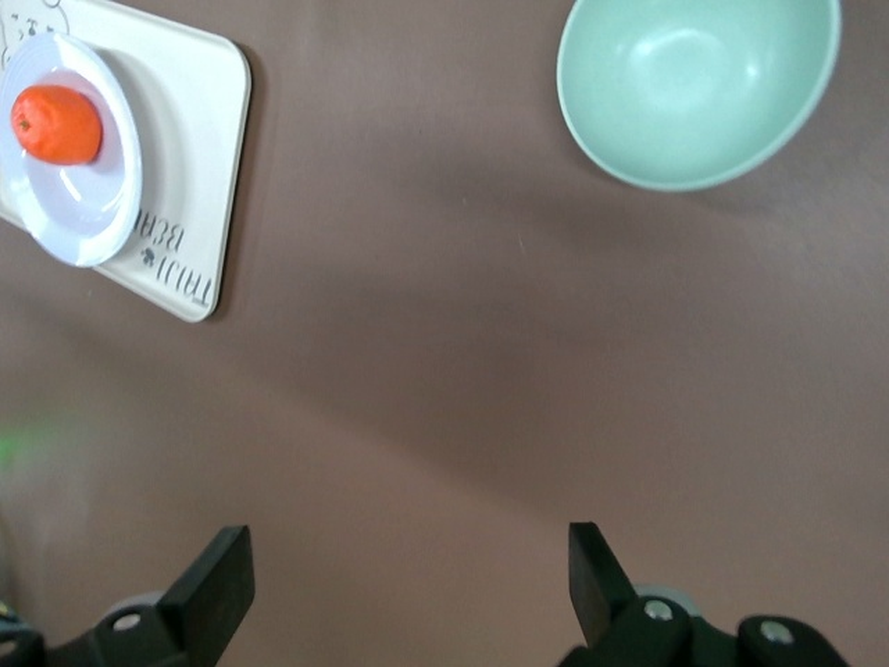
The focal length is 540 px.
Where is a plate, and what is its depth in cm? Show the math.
Location: (78, 209)
Endpoints: (71, 38), (71, 264)
Apparent size = 264 - 38 = 226 px
Physical size ~ 22.8 cm
Distance from the camera = focal length * physical size / apparent size = 540 * 22.8 / 226 = 54.5 cm
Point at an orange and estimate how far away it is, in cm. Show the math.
Location: (57, 124)
Endpoints: (56, 85), (56, 163)
Apparent size = 163 - 85 = 78 px
Physical size ~ 7.3 cm
Distance from the camera = focal length * physical size / apparent size = 540 * 7.3 / 78 = 50.5 cm
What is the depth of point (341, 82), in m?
0.427
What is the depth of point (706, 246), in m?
0.343
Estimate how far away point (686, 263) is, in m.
0.350
